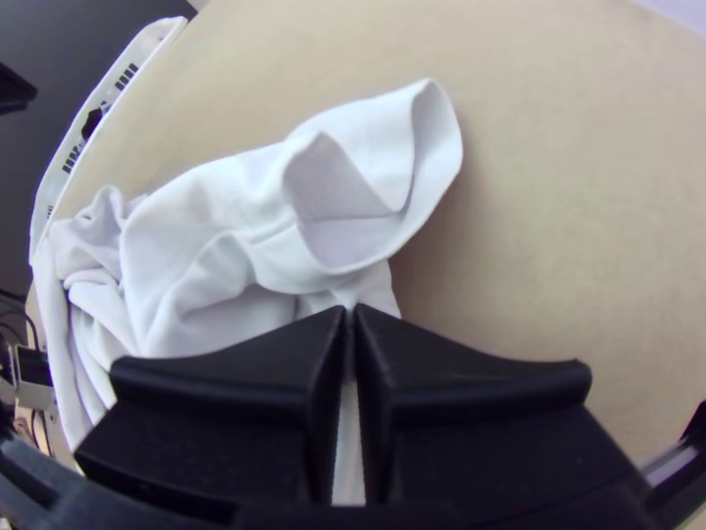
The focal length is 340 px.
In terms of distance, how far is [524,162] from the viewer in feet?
0.478

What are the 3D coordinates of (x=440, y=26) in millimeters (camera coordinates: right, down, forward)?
(63, -167, 189)

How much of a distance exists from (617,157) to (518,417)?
15.6cm

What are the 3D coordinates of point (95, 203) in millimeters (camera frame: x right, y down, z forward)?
(-202, -41, 204)

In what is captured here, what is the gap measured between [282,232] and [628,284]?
0.148m

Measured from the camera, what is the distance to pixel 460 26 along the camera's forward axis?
0.602 ft

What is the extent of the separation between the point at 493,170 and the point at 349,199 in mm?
78

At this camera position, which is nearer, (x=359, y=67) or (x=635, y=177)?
(x=635, y=177)

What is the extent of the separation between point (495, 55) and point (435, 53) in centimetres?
4.1

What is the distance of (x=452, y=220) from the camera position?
15.4 centimetres

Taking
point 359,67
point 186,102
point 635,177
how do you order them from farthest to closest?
point 186,102 > point 359,67 > point 635,177

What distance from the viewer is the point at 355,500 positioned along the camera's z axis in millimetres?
126

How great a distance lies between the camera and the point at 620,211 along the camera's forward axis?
12.0 cm

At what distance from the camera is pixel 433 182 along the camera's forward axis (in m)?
0.136

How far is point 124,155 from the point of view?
33.3 centimetres

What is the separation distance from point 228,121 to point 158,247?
16.0cm

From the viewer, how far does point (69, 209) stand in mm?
389

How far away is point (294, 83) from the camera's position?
0.752 ft

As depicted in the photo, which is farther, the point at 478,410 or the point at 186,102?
the point at 186,102

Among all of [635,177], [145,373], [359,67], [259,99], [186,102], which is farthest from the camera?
[186,102]

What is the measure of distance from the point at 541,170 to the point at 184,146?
0.286m

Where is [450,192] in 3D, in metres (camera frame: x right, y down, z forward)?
(0.048, -0.035, 0.158)

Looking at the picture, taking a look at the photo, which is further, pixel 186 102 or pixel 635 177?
pixel 186 102
